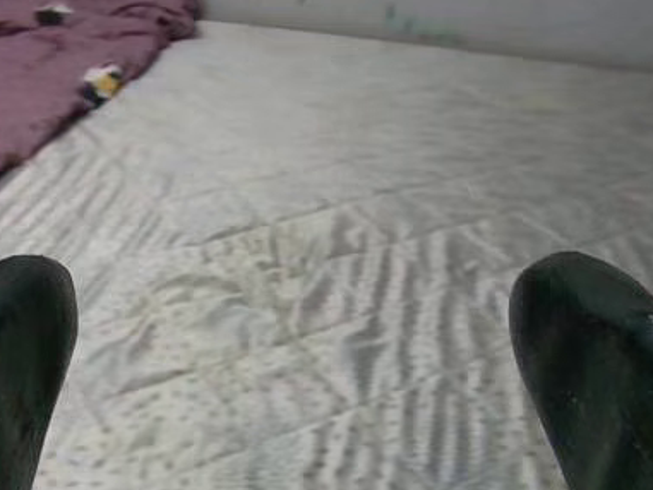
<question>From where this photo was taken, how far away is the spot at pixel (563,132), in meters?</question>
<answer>It's 1.078 m away.</answer>
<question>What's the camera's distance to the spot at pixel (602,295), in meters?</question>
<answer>Around 0.088 m.</answer>
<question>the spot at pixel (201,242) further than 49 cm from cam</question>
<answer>yes</answer>
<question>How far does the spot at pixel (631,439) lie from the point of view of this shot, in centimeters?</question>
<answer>Its depth is about 7.6 cm.</answer>
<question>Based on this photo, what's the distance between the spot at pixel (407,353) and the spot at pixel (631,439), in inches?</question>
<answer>Around 21.9 in, point to point.</answer>
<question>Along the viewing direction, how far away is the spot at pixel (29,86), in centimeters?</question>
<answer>Roughly 101.6 cm.</answer>
